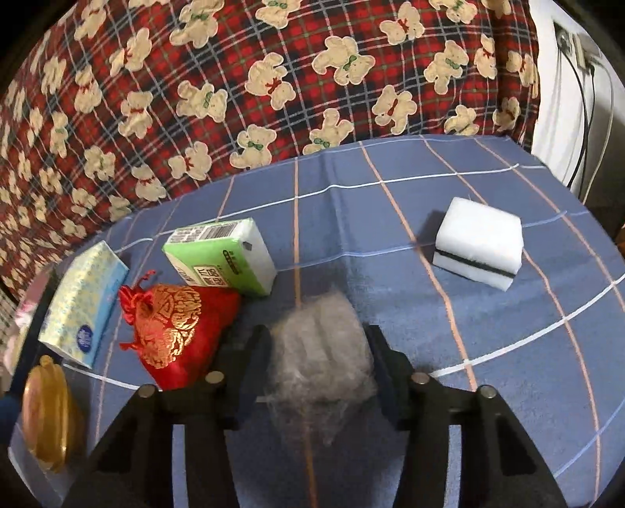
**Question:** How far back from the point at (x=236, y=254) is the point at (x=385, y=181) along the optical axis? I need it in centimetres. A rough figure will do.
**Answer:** ~10 cm

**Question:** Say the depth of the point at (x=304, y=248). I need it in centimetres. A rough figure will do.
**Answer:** ~18 cm

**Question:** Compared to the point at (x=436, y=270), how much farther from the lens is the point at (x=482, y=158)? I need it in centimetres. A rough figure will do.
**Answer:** ~8 cm

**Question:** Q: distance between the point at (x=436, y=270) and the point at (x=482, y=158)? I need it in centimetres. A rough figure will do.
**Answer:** ~21 cm

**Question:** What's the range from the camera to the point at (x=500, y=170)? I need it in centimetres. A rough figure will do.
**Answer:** ~20 cm

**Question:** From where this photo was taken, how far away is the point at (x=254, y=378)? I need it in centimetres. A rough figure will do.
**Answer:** ~9 cm

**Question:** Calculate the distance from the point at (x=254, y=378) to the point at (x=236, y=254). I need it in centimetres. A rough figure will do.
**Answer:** ~7 cm

